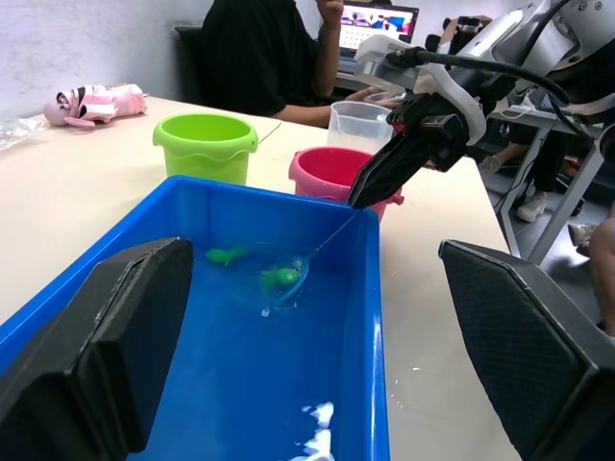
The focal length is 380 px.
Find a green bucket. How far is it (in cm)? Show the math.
Location: (209, 146)
Opposite edges: (153, 140), (254, 152)
Size in pixels = √((254 - 153)² + (152 - 140)²) = 102 px
Real size ≈ 10.8 cm
Depth = focal length × real size / size in pixels = 380 × 10.8 / 102 = 40.2 cm
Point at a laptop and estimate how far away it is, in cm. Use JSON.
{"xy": [398, 24], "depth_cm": 131.3}
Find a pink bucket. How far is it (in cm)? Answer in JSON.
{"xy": [314, 180], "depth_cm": 32.5}
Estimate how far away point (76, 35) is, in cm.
72.2
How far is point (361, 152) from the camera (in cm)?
34.7
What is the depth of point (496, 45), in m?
0.289
